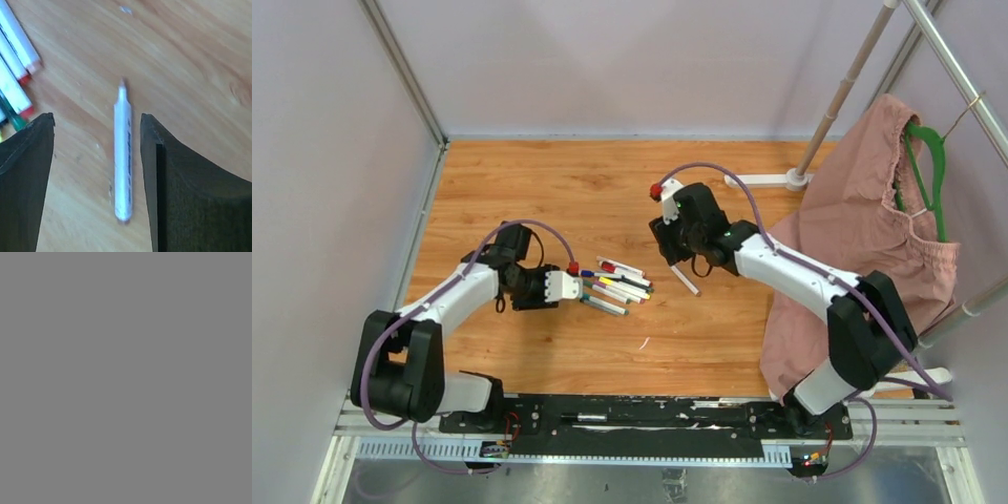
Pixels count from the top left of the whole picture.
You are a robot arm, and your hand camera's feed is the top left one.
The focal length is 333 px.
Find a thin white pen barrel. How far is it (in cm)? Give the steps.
Location: (122, 153)
Opposite edges: (122, 79), (122, 222)
Apparent size = 222 - 79 = 143 px
Physical size ~ 11.0 cm
Distance from the camera = focal length * physical size / apparent size = 333 * 11.0 / 143 = 25.6 cm
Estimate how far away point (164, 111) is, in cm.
25.4
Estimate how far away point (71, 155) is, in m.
0.256
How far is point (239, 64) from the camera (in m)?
0.252
